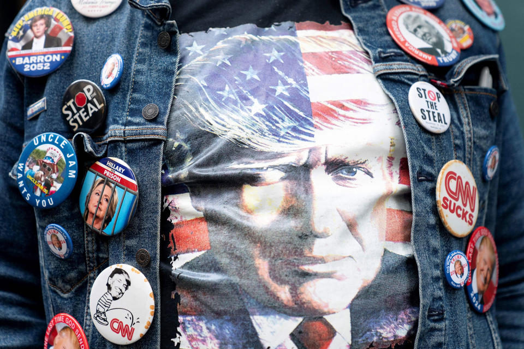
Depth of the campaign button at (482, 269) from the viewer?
51.1 cm
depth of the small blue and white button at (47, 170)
47.5 cm
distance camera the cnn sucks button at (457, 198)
48.3 cm
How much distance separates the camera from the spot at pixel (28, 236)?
51.4 cm
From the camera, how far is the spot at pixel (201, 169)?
45.6 cm
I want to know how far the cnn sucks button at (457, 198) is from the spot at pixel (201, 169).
18.1 cm
